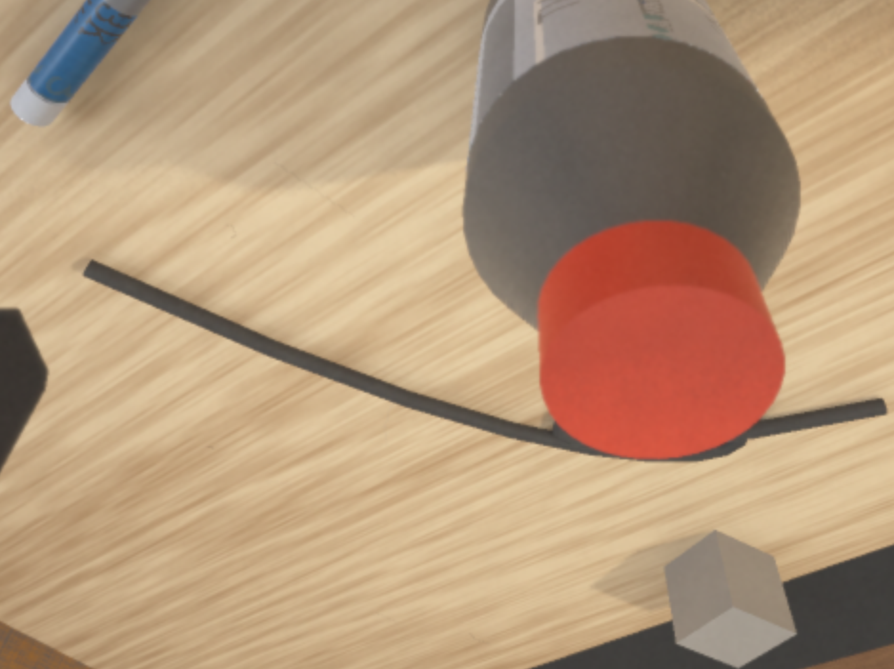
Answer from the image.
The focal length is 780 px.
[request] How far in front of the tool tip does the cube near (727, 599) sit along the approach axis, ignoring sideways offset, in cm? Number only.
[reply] 9
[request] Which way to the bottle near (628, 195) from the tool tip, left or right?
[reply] right
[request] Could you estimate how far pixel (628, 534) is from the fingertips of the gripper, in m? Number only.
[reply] 0.25
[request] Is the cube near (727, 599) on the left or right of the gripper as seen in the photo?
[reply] right
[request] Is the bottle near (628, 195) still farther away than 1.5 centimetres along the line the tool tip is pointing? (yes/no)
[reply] Yes.
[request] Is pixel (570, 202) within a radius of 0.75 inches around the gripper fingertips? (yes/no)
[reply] No.
